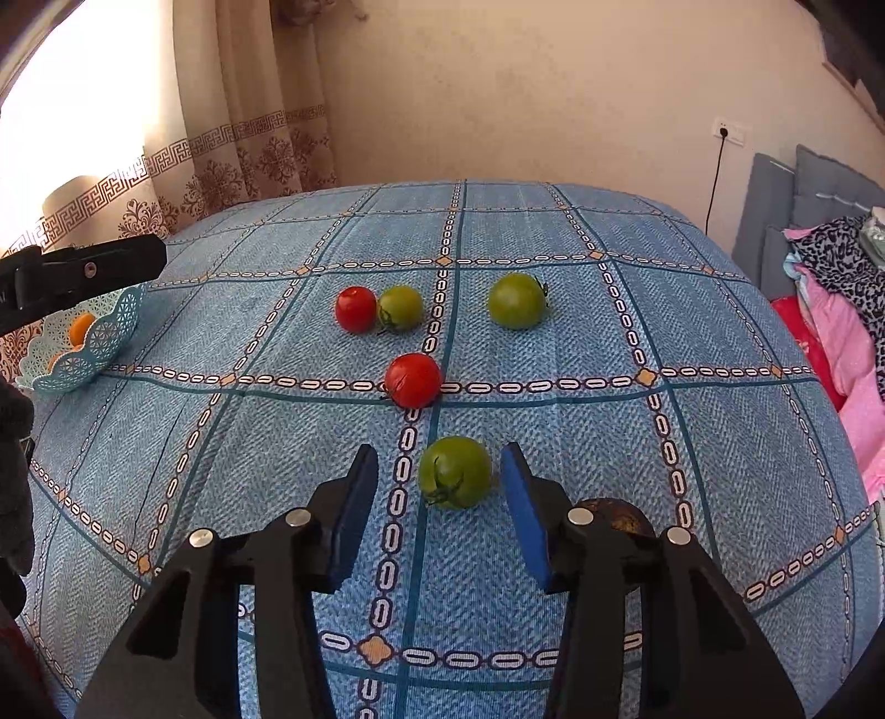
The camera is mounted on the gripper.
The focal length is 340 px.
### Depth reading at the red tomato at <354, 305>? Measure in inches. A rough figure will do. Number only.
8

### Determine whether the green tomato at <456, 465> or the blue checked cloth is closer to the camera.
green tomato

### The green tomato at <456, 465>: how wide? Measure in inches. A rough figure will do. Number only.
1

